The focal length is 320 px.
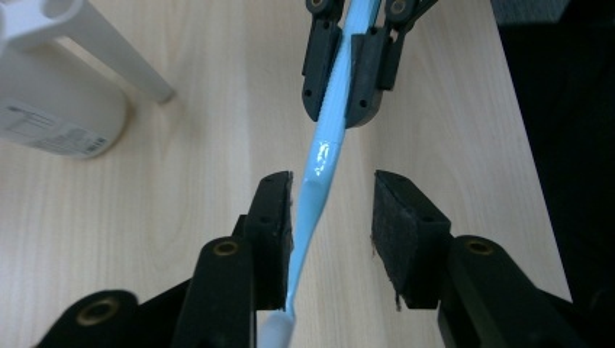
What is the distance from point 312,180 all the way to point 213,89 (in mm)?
158

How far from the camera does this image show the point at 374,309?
7.70 inches

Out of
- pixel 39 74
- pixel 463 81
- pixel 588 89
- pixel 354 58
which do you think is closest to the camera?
pixel 354 58

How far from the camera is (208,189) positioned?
23.0 cm

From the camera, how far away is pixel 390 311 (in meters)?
0.194

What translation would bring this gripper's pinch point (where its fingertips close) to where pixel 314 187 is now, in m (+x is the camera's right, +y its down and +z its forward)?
(-0.007, -0.002, 0.015)

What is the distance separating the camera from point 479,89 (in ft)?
0.719

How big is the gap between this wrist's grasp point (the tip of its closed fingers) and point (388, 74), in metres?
0.055

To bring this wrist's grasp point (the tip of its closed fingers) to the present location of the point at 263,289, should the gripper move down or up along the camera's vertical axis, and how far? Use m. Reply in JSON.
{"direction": "down", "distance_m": 0.021}

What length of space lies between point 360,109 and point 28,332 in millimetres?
277

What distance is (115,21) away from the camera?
0.918 feet

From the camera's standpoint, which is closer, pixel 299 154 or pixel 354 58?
pixel 354 58

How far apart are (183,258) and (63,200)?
0.114 meters

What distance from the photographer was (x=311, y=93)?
13.8 cm

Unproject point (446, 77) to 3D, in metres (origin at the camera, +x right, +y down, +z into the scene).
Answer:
(0.099, -0.069, 0.225)

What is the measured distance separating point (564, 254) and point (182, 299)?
284 mm

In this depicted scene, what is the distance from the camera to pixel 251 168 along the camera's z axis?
229 millimetres

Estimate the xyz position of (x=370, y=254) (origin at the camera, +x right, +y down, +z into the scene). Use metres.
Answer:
(0.041, 0.052, 0.204)

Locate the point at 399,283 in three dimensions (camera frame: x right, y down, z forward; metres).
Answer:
(0.024, 0.029, 0.082)

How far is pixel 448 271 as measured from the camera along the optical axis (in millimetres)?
71

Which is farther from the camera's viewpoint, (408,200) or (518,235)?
(518,235)

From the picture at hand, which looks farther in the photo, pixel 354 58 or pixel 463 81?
pixel 463 81

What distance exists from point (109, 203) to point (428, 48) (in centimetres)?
26.7

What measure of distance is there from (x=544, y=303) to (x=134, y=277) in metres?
0.240

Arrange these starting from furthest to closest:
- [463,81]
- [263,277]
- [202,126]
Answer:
[202,126], [463,81], [263,277]

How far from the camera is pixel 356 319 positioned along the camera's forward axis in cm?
19.6

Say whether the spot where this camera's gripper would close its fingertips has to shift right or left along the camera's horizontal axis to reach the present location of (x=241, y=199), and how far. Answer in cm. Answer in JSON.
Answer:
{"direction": "left", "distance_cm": 5.6}
